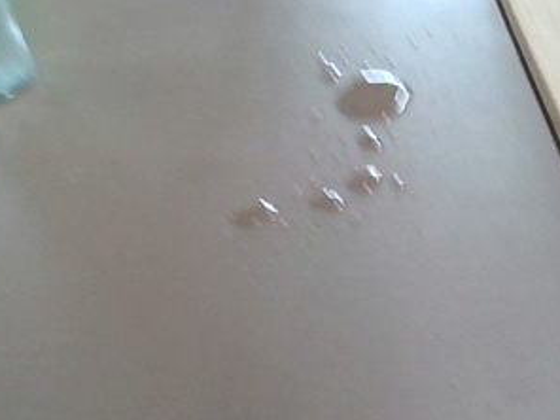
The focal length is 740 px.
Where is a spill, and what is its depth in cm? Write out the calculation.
Location: (377, 95)
Opposite edges: (343, 92), (410, 96)
Apparent span = √((410 − 343)² + (96 − 92)²) = 67 px
Actual span ≈ 5.0 cm
Depth = focal length × actual span / apparent span = 740 × 5.0 / 67 = 55.2 cm
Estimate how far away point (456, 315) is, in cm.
37.6
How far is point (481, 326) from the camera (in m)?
0.37
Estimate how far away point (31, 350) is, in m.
0.41
